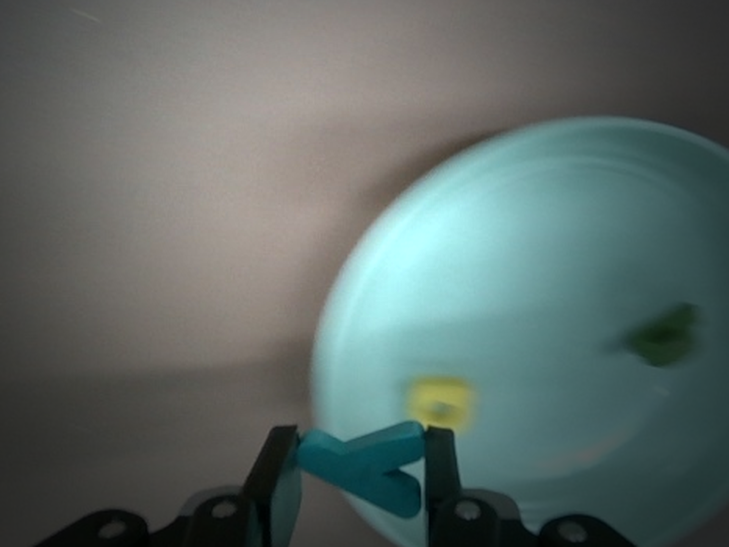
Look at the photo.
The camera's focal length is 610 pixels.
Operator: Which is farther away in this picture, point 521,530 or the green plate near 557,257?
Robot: Looks like the green plate near 557,257.
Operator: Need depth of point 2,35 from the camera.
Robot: Point 2,35 sits about 197 millimeters away.
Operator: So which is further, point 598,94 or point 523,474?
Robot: It's point 523,474.
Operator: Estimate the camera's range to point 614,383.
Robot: Looks like 257 millimeters.
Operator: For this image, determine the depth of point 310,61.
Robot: Close to 207 millimeters.
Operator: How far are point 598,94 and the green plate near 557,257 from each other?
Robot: Around 64 millimeters, point to point.
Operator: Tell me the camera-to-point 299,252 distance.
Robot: The depth is 229 millimeters.
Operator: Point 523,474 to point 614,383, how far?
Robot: roughly 57 millimeters
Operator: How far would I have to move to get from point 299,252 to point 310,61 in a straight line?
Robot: My estimate is 69 millimeters.
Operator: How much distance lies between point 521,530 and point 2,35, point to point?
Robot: My estimate is 209 millimeters.
